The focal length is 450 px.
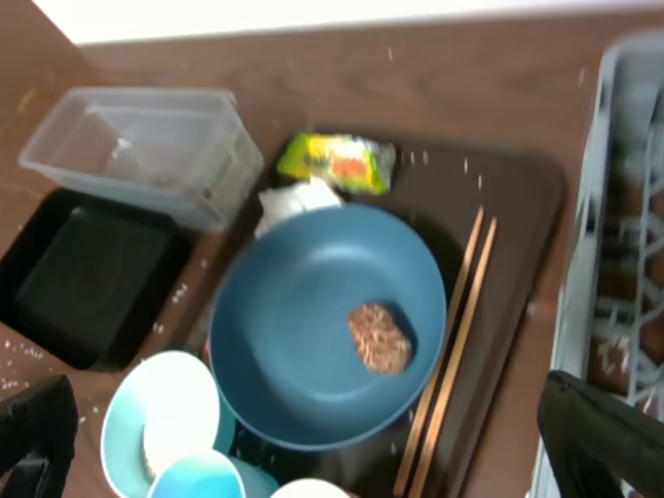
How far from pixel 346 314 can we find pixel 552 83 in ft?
1.00

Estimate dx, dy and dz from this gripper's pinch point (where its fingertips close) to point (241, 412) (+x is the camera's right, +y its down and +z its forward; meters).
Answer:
(-0.066, 0.093, 0.251)

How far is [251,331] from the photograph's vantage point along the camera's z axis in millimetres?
415

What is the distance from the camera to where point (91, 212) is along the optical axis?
61.6 centimetres

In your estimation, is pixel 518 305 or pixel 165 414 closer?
pixel 518 305

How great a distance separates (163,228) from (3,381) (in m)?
0.27

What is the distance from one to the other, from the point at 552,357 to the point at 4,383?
59.3cm

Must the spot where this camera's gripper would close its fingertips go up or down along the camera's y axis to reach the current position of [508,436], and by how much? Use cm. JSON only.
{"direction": "down", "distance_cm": 9.7}

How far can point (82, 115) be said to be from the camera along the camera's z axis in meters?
0.62

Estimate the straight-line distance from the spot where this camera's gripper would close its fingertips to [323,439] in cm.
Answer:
25.6

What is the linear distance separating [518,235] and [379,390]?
0.17m

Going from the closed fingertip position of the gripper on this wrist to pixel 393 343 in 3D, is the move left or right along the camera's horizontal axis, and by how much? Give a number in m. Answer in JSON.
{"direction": "right", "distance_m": 0.052}

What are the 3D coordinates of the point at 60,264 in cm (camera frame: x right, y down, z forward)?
(-36.8, 2.2, 58.8)

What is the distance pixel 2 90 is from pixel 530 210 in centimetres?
96.9

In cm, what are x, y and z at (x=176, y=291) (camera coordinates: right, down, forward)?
(-17.4, 4.7, 49.3)

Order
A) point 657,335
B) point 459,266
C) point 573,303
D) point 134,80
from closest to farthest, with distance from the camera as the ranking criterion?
point 573,303 < point 657,335 < point 459,266 < point 134,80

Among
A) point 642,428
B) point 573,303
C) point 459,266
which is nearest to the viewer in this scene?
point 642,428

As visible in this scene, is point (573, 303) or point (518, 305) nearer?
point (573, 303)

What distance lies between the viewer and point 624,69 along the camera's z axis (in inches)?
12.92

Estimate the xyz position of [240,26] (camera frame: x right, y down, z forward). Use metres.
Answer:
(-0.145, -0.350, 0.696)

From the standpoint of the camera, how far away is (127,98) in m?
0.56

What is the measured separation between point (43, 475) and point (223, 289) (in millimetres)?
328

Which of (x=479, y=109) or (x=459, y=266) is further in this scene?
(x=479, y=109)

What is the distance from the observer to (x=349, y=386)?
14.68 inches

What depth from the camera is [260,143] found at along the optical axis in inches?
22.10

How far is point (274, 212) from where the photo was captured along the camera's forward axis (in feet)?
1.57

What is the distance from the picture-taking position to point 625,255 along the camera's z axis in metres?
0.34
